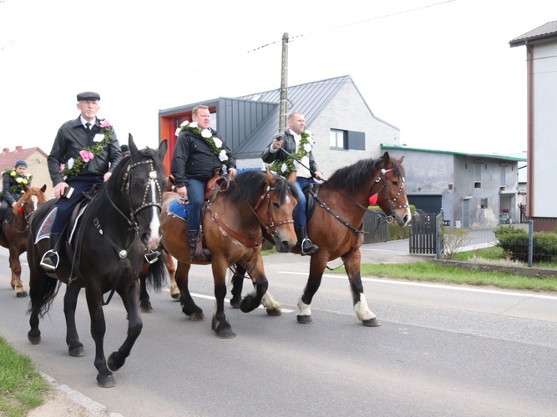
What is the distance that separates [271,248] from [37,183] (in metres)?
42.8

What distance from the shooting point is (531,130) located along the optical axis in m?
23.9

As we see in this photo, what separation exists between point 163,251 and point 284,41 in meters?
12.0

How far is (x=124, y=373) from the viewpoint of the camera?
530cm

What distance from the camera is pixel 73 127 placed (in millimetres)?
5940

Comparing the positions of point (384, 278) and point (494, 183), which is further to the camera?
point (494, 183)

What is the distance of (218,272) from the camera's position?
657cm

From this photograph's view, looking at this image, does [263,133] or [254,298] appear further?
[263,133]

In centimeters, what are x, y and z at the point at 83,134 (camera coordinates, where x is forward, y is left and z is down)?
(597, 227, -86)

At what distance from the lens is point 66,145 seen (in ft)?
19.5

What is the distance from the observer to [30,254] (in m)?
6.44

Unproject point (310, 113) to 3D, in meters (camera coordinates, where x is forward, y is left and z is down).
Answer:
(30.55, -1.88, -5.61)

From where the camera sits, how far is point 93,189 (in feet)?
19.0

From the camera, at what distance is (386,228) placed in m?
24.0

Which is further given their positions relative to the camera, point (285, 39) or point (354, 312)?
point (285, 39)

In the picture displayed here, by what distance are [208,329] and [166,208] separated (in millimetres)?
1939

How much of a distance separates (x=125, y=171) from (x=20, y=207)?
6293 mm

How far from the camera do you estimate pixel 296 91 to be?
34.6 m

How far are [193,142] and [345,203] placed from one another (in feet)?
7.50

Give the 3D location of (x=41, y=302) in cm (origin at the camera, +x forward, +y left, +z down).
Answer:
(642, 297, 118)

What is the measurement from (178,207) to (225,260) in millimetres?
1242

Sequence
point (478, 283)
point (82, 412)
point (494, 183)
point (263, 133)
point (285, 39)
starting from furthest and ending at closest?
1. point (494, 183)
2. point (263, 133)
3. point (285, 39)
4. point (478, 283)
5. point (82, 412)

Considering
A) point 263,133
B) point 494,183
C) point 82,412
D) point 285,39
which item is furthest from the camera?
point 494,183
